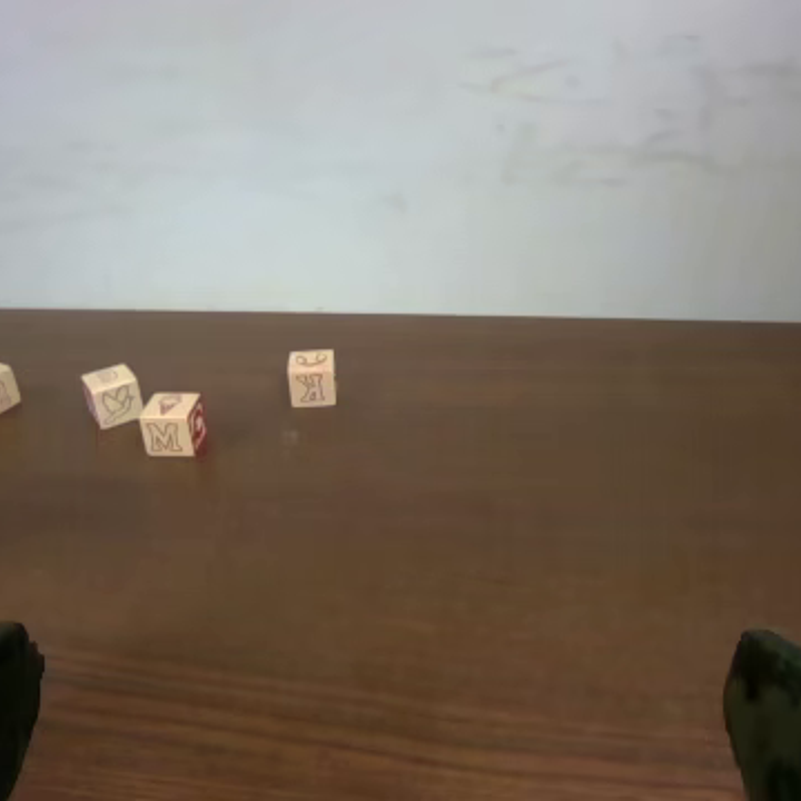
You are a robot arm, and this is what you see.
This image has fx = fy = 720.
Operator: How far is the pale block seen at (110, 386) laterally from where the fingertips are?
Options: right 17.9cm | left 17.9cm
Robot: left 17.9cm
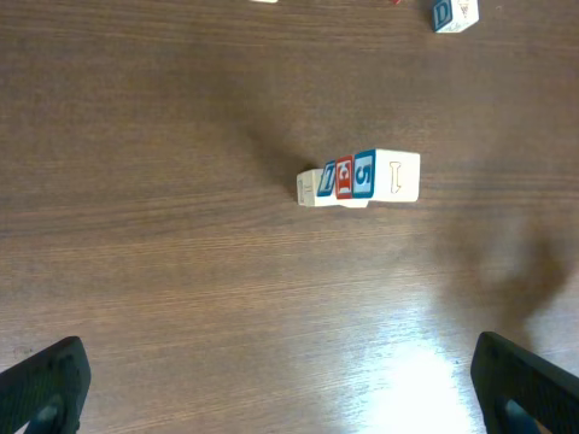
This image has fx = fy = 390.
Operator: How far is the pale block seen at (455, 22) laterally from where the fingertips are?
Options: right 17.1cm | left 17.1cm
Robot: right 17.1cm
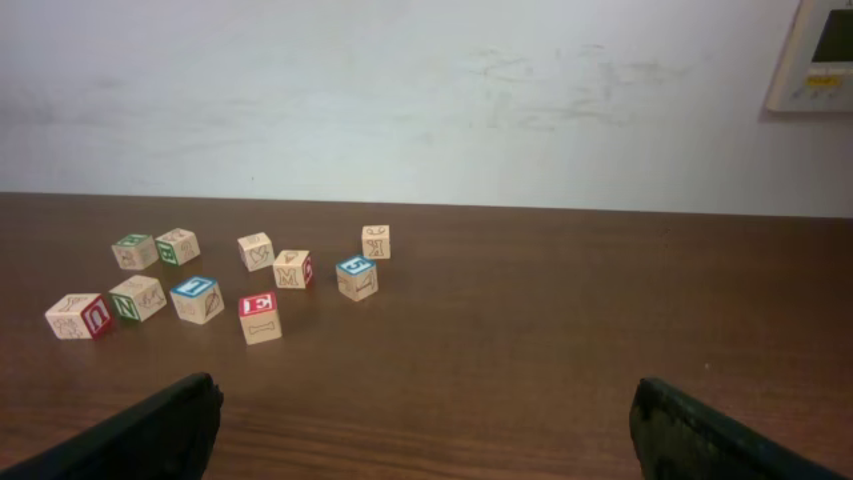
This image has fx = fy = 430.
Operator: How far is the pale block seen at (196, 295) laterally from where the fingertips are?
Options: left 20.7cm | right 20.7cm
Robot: left 20.7cm
